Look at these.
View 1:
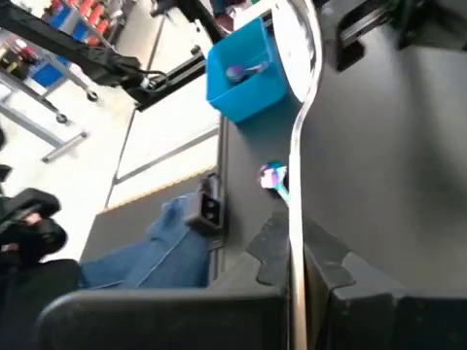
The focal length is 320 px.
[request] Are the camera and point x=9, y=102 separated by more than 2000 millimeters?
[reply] Yep
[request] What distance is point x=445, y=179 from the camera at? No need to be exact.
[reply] 291 millimeters
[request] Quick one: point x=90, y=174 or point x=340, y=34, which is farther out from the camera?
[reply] Point x=90, y=174
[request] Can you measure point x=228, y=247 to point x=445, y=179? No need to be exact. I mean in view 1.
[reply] 261 millimeters
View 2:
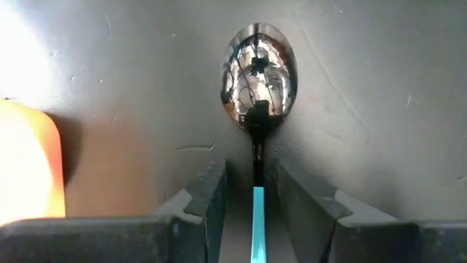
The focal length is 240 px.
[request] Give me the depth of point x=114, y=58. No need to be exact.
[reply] 120 millimeters
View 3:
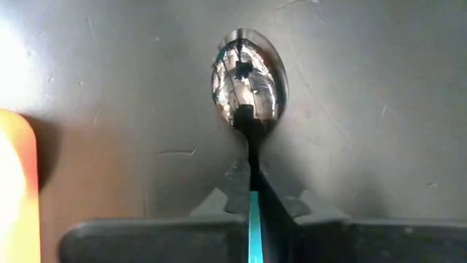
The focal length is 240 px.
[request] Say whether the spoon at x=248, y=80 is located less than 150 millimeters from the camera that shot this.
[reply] Yep
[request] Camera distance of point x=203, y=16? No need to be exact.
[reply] 114 millimeters
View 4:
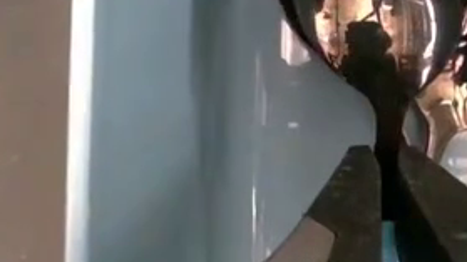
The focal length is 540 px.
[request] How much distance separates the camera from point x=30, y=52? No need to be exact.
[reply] 156 millimeters
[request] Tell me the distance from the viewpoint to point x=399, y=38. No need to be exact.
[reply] 103 millimeters
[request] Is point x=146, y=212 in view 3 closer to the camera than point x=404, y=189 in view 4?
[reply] Nope
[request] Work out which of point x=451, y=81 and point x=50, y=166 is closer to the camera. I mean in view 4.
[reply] Point x=451, y=81
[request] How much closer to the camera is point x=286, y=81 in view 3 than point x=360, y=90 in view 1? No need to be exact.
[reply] 317 millimeters
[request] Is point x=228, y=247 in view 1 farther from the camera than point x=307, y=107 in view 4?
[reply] Yep
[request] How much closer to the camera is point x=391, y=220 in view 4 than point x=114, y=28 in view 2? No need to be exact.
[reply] 30 millimeters
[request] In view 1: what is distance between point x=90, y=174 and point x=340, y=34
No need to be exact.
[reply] 3268 millimeters
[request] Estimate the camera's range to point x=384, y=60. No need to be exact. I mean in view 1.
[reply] 426 millimeters
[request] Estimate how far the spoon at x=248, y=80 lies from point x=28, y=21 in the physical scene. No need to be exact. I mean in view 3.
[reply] 122 millimeters
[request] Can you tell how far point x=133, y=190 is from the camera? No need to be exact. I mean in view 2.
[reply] 114 millimeters
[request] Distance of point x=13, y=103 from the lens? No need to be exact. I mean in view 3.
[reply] 120 millimeters
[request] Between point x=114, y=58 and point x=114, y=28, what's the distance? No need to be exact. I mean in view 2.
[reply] 16 millimeters
